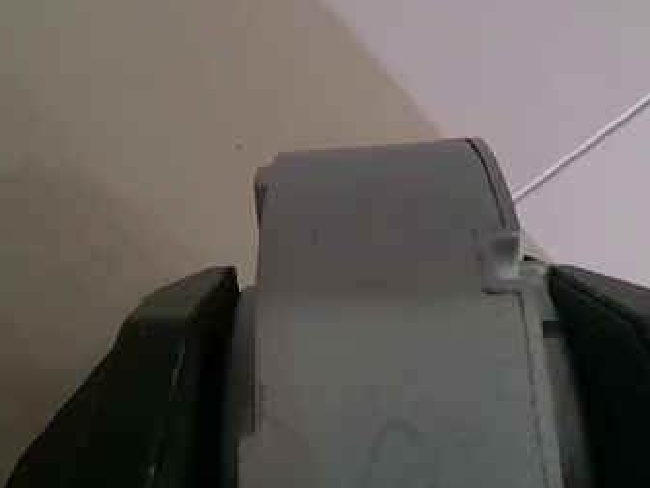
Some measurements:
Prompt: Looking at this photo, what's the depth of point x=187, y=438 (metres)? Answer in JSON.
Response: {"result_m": 0.071}

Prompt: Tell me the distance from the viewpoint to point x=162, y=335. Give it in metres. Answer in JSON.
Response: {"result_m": 0.076}

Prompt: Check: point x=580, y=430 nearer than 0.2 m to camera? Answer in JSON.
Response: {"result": true}

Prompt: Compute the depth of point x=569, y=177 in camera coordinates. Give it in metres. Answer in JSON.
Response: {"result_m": 0.615}

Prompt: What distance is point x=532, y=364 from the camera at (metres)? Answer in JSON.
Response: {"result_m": 0.072}

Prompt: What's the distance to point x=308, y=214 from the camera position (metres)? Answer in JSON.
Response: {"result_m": 0.092}

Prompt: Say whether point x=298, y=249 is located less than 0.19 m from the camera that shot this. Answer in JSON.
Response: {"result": true}

